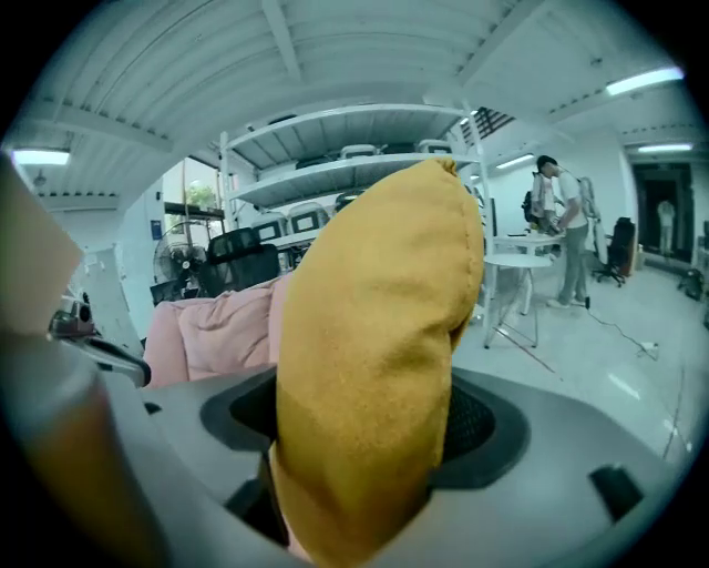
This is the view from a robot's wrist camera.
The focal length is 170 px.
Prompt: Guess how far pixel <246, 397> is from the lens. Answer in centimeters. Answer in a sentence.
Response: The distance from the camera to pixel <246, 397> is 6.4 cm.

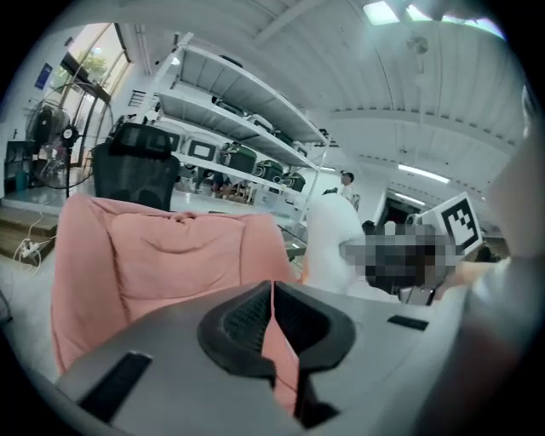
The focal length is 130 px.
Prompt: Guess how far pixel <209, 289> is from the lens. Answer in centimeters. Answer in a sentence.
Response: The distance from the camera to pixel <209, 289> is 34.2 cm.

